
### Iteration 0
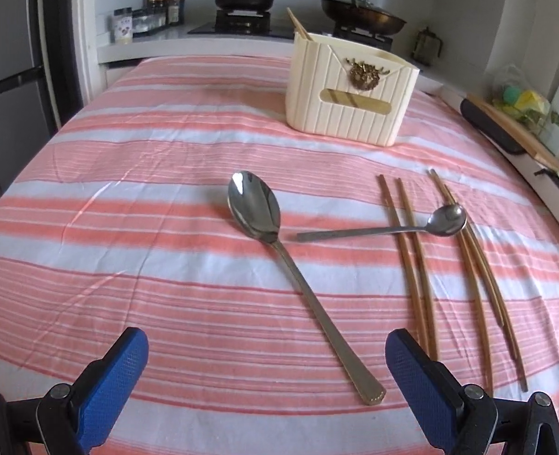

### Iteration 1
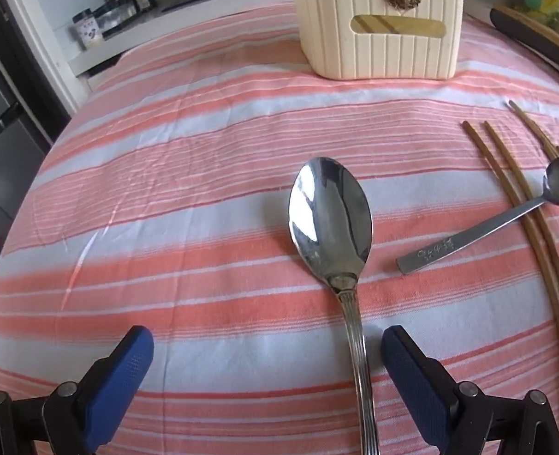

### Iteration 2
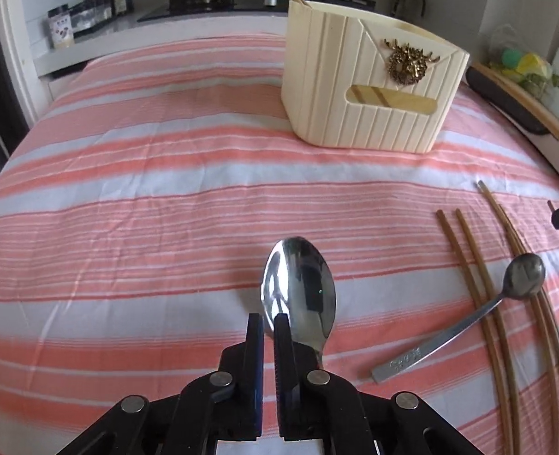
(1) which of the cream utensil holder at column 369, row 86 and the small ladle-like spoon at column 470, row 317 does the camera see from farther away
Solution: The cream utensil holder.
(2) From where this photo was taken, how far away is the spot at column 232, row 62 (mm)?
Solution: 395mm.
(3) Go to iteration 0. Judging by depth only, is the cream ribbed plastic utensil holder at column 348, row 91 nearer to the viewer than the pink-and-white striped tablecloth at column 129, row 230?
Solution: No.
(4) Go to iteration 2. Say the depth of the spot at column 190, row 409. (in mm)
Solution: 59mm.
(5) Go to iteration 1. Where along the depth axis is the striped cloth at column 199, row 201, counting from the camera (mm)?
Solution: 170mm.
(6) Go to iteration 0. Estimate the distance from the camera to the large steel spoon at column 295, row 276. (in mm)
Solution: 198mm.
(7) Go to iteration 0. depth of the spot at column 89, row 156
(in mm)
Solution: 273mm.
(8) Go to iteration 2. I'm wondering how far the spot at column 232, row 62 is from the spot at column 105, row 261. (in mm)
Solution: 373mm.
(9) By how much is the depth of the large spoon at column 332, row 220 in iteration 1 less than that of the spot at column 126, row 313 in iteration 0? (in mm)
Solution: 24mm.
